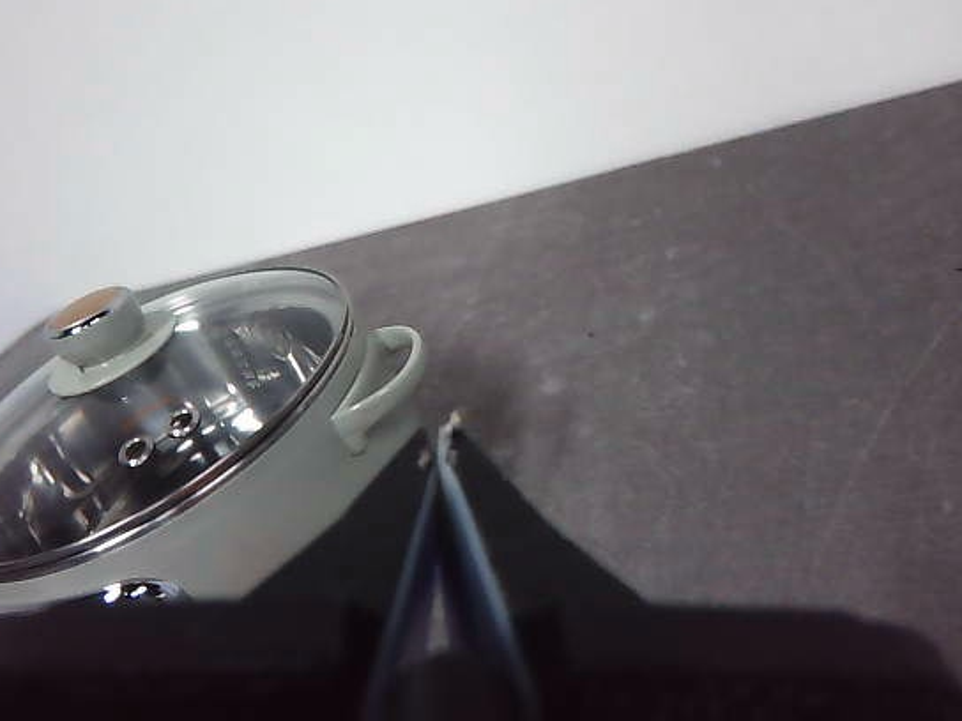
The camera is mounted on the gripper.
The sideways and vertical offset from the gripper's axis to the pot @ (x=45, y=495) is 23.4 centimeters left and 21.3 centimeters down.
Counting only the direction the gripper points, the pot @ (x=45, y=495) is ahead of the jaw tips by 28.8 centimeters.
